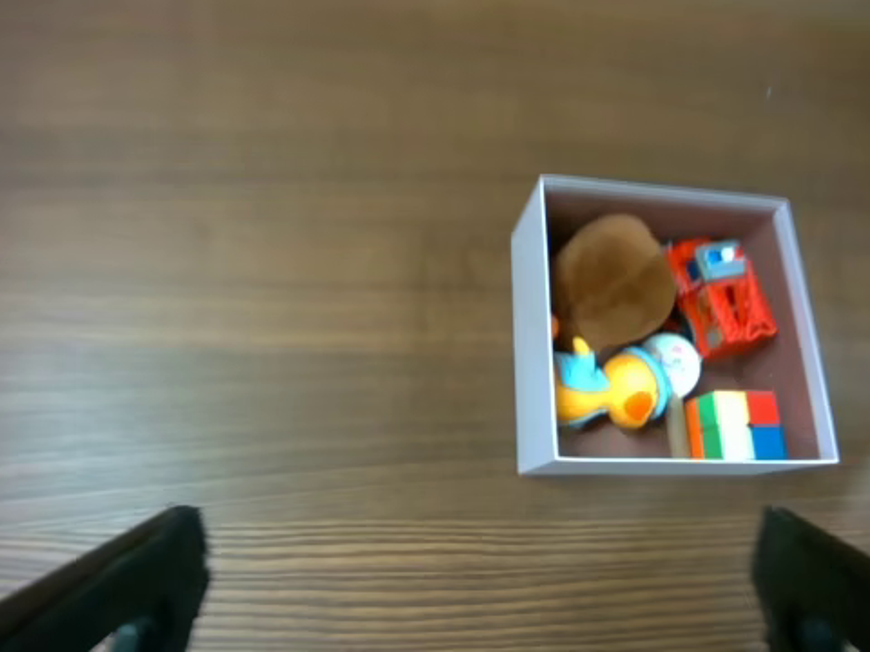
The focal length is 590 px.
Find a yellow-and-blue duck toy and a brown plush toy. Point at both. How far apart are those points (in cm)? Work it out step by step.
Yellow-and-blue duck toy: at (620, 390), depth ≈ 41.1 cm
Brown plush toy: at (613, 281), depth ≈ 41.6 cm
Offset in the image plane ≈ 7.6 cm
Depth offset = 41.6 - 41.1 = 0.5 cm
Total distance = √(offset in the image plane² + depth offset²) = √(7.6² + 0.5²) = 7.6 cm
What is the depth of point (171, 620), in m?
0.09
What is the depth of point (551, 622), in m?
0.40
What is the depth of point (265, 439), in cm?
40.2
